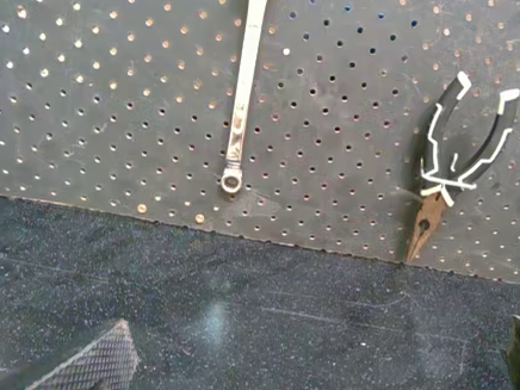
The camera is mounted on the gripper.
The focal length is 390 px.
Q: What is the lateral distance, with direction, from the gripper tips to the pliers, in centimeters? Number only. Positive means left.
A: -10.6
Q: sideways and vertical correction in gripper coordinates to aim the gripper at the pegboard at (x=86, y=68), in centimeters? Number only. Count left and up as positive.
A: 18.9, 3.2
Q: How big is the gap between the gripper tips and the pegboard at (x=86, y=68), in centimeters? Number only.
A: 29.8
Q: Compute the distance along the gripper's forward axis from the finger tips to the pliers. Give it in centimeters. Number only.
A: 24.6
